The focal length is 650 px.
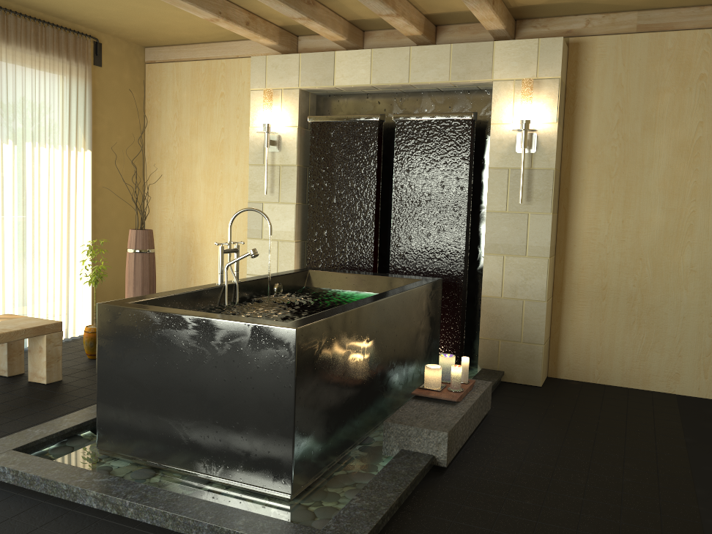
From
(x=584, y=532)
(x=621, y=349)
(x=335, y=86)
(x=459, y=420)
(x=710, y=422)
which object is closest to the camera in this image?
(x=584, y=532)

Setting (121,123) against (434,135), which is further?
(121,123)

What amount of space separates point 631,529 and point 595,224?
257 cm

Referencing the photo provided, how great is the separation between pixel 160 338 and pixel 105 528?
0.81m

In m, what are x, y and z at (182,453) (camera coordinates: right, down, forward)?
(-0.78, 0.83, 2.92)

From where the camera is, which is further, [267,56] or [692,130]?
[267,56]

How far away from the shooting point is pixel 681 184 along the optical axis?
14.6ft

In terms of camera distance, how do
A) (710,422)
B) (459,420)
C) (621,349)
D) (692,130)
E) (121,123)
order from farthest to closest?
1. (121,123)
2. (621,349)
3. (692,130)
4. (710,422)
5. (459,420)

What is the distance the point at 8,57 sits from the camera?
4.84 metres

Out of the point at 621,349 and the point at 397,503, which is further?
the point at 621,349

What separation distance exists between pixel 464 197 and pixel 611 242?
110 centimetres

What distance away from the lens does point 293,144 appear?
17.3 feet

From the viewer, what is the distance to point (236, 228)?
5.92 meters

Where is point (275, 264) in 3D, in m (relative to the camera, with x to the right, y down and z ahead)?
(-0.67, -0.02, 5.41)

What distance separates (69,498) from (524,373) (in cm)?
310

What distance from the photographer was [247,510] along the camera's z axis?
2489mm

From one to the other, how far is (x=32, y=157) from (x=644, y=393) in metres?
4.90

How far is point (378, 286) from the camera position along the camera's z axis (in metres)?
4.55

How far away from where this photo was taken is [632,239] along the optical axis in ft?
15.1

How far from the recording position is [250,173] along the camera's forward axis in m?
5.44

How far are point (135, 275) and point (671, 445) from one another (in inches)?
157

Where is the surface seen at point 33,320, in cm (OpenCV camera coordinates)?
(-215, 36, 434)

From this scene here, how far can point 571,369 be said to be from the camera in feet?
15.9
